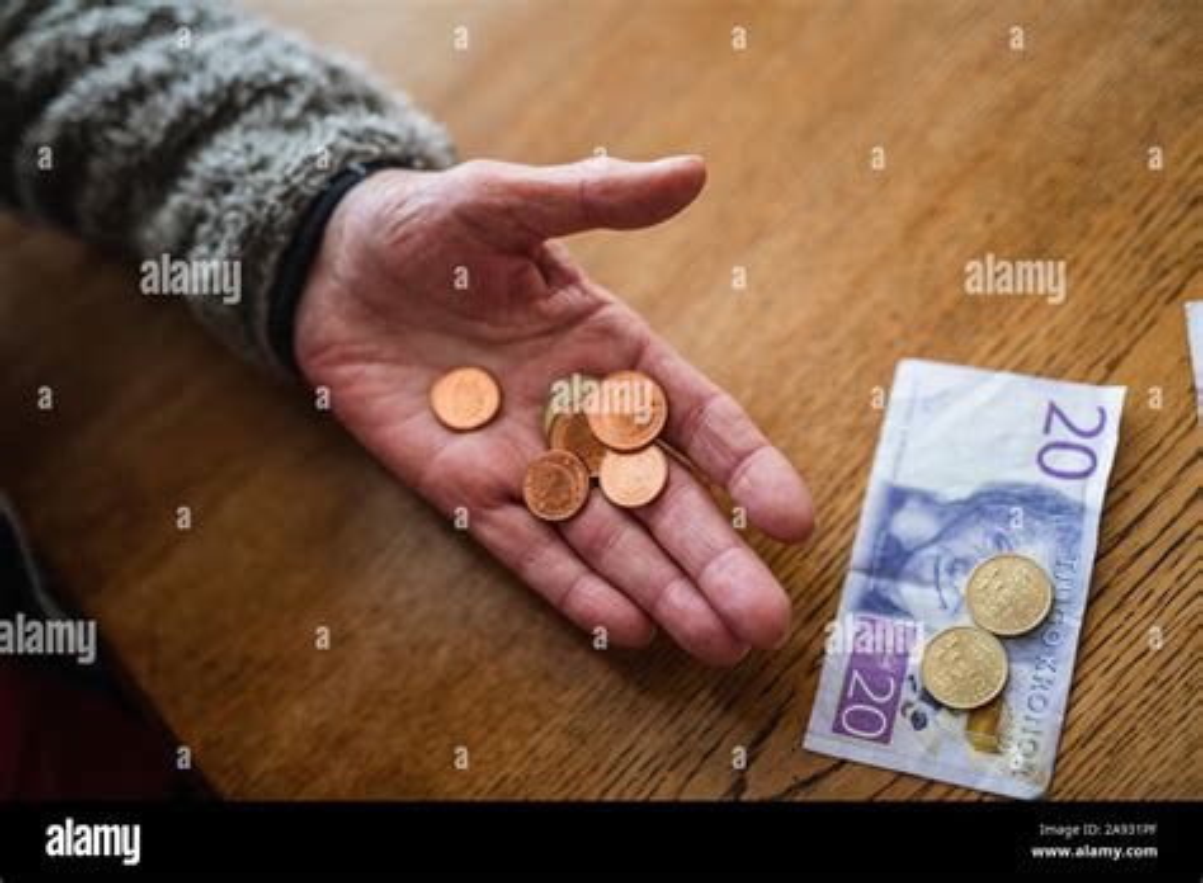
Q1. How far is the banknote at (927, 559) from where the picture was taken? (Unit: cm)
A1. 46.7 cm

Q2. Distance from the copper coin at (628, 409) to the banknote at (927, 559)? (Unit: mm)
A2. 96 mm

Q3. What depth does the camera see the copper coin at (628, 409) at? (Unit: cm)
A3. 48.3 cm

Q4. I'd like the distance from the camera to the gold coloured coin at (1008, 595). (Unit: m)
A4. 0.454 m

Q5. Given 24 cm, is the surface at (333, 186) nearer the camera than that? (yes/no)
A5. No

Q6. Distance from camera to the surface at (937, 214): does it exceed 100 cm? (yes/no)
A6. No

